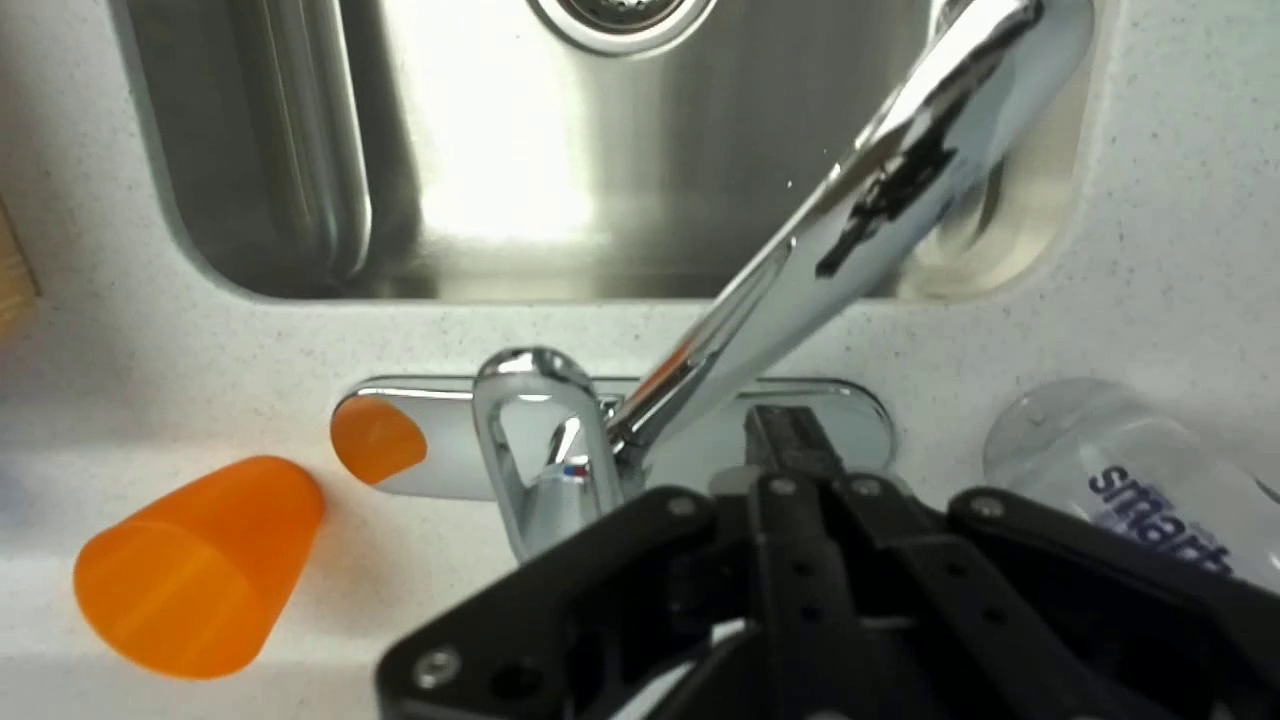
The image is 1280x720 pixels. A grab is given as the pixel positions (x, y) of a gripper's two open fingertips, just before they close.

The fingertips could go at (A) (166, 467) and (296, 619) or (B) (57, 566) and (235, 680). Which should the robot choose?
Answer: A

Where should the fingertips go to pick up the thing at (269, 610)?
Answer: [[120, 496], [295, 623]]

